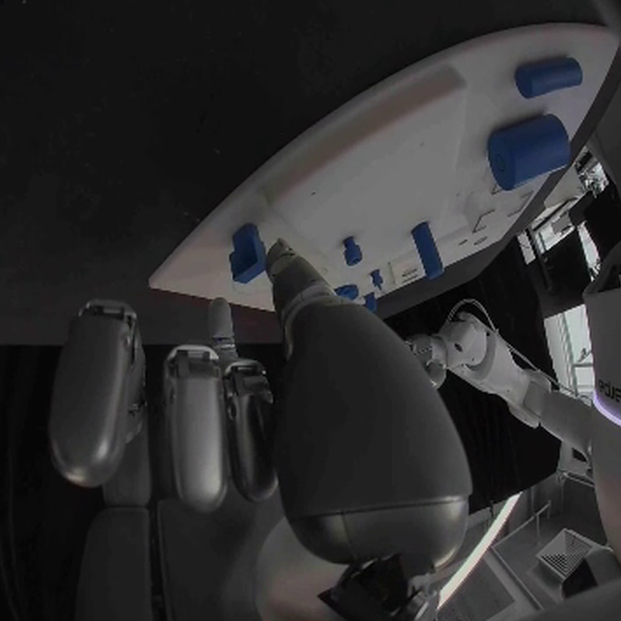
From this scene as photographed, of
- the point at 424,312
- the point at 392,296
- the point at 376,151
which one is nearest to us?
the point at 376,151

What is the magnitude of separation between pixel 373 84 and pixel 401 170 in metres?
0.04

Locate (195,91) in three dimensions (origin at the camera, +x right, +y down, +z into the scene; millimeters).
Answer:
(-42, -70, 70)

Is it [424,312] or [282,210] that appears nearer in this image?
[282,210]

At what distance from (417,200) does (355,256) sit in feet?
0.18

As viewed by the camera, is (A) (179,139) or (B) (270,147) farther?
(B) (270,147)

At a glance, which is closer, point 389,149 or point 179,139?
point 179,139

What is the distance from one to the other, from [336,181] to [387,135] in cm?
3.1

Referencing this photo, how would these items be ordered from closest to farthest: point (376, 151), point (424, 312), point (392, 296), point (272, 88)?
point (272, 88) → point (376, 151) → point (392, 296) → point (424, 312)

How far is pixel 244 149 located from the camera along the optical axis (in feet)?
0.34

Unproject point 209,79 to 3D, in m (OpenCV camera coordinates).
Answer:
(-0.036, -0.073, 0.069)

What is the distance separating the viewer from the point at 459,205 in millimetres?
210

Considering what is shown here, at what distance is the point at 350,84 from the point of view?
9.0 centimetres

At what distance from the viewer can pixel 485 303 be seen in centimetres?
130.1

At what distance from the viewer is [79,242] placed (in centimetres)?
9.5

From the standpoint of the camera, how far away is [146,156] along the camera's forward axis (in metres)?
0.08

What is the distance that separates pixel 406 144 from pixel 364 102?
0.086ft

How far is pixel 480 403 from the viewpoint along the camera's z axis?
1229 millimetres

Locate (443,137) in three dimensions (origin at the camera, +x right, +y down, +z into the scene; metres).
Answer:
(0.071, -0.073, 0.102)

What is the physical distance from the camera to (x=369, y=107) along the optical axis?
0.307 ft

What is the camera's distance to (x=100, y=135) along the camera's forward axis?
0.06 m

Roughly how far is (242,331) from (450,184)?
31.9 cm

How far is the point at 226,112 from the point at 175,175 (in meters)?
0.04
